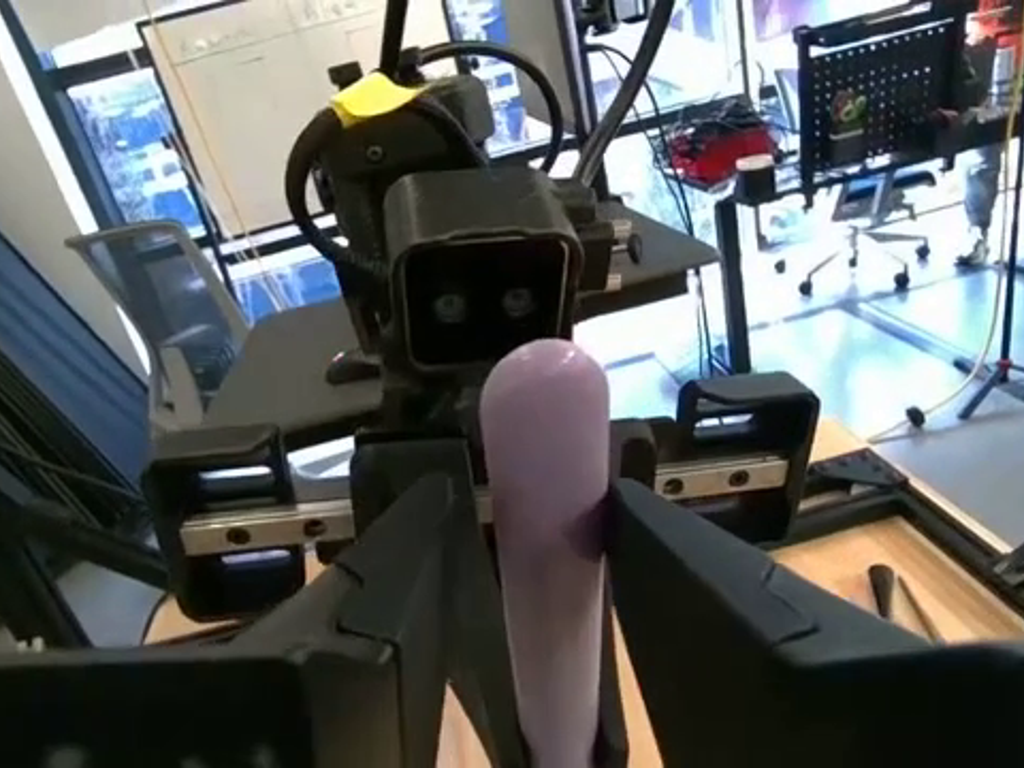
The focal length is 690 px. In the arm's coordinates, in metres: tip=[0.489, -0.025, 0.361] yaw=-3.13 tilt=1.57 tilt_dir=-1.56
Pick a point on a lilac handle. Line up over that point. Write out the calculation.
Lilac handle: at (547, 513)
Where the gripper would land: (573, 619)
Gap right in the picture ~ 0.000 m
Gap up in the picture ~ -0.007 m (as if seen from straight overhead; perspective puts the point's pixel above the landing spot)
Picture right, in the arm's axes = (cos(yaw), sin(yaw)) = (cos(-3.13), sin(-3.13)) = (-1.000, -0.012)
Picture up, in the arm's axes = (-sin(yaw), cos(yaw)) = (0.012, -1.000)
Move = gap right * picture right + gap up * picture up = 0.000 * (-1.000, -0.012) + (-0.007) * (0.012, -1.000) = (0.000, 0.007) m
Target = tip + move = (0.489, -0.025) + (0.000, 0.007) = (0.489, -0.018) m
Length of the move = sqrt(0.000**2 + 0.007**2) = 0.007 m
Lined up already (within 0.02 m)? 0.007 < 0.02, so yes
